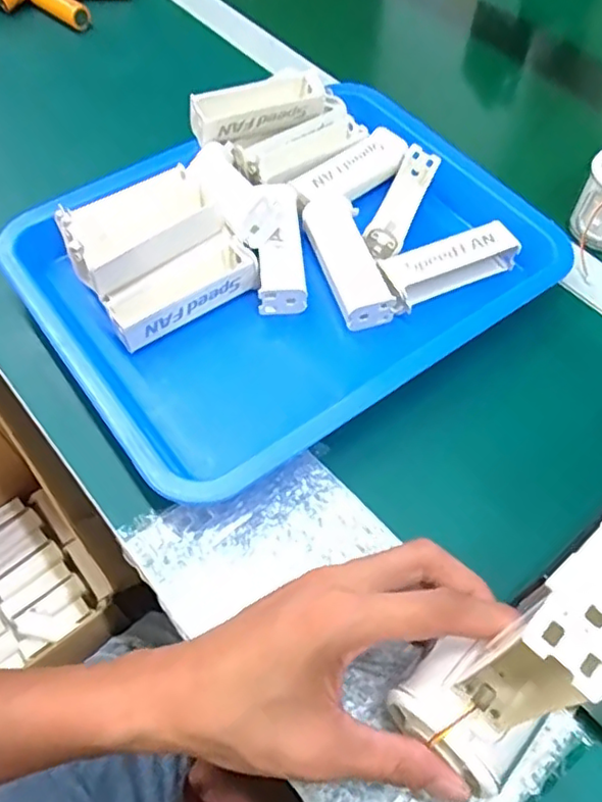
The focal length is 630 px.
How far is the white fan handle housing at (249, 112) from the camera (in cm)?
47.6
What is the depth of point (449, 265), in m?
0.429
